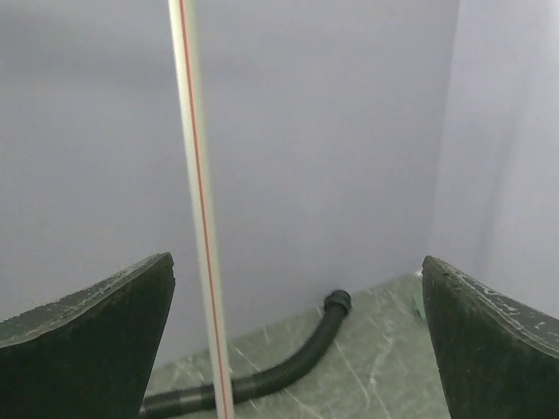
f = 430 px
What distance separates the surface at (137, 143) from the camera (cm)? 76.1 cm
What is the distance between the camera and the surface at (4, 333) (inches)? 3.3 in
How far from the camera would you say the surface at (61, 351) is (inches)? 3.4 in
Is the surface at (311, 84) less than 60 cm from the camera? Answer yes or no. no
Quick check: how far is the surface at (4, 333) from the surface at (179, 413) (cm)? 80.1 cm
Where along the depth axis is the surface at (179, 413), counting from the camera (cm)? 79.5 cm
